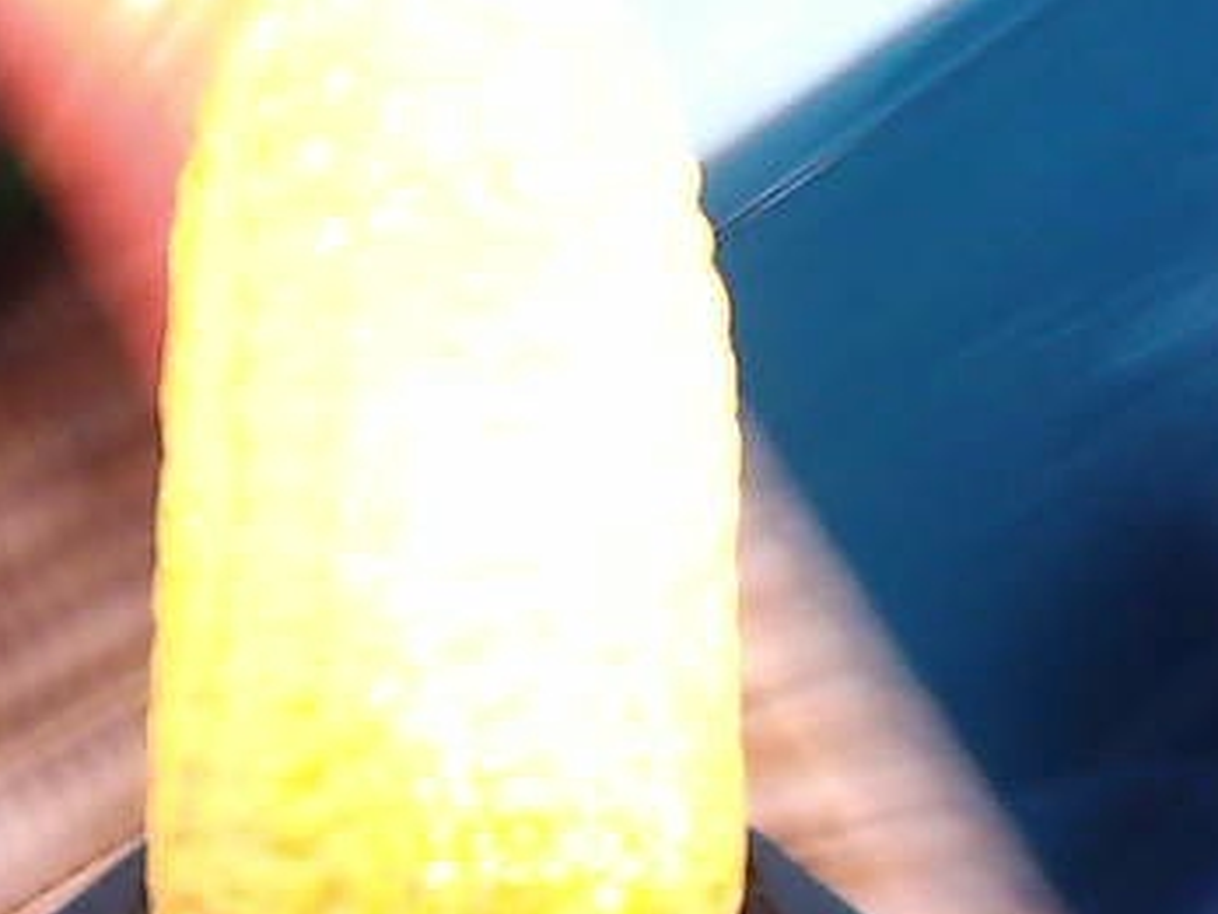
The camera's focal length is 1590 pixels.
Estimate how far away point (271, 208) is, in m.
0.101
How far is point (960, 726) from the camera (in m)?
0.295
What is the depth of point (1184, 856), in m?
0.295
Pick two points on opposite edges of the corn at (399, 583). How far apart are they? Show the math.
Physical size: about 3.8 cm
Endpoints: (155, 583), (736, 583)
Size in the image = 736 - 155 = 581 px
